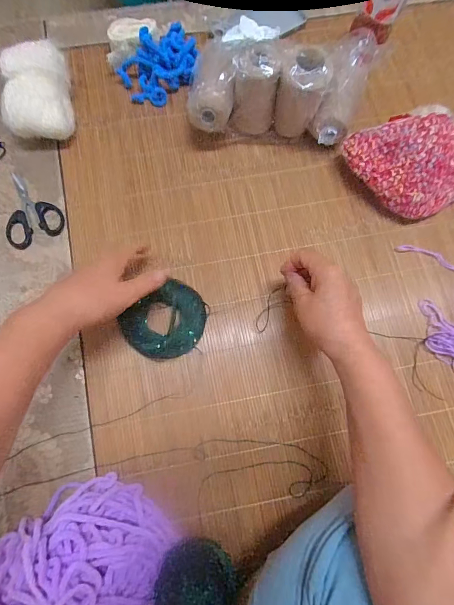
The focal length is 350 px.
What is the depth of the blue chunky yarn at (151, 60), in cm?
51.2
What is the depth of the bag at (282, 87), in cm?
45.6
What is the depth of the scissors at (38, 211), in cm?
47.9
